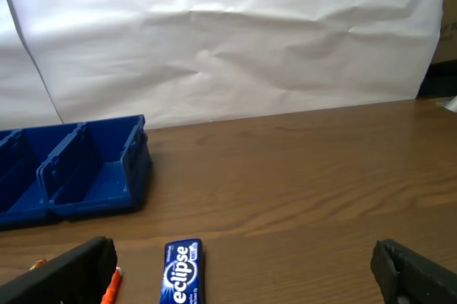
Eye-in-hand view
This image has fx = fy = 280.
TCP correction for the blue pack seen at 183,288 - Left 59 millimetres; down 150 millimetres.
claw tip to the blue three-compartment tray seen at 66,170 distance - 363 millimetres.
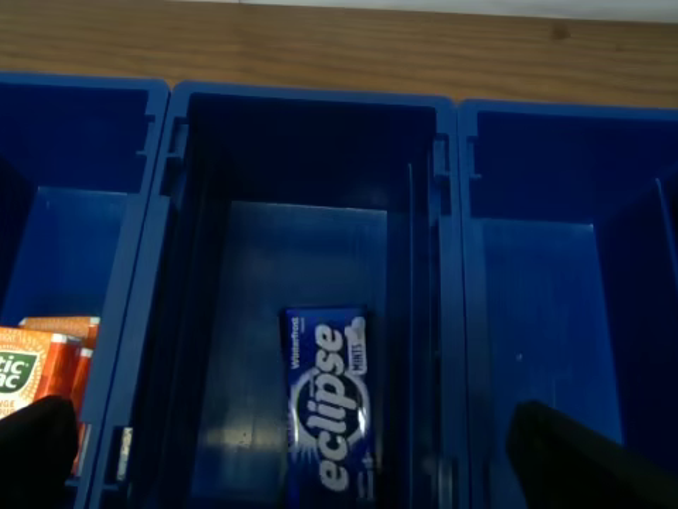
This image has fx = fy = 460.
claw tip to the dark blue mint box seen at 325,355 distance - 87 millimetres.
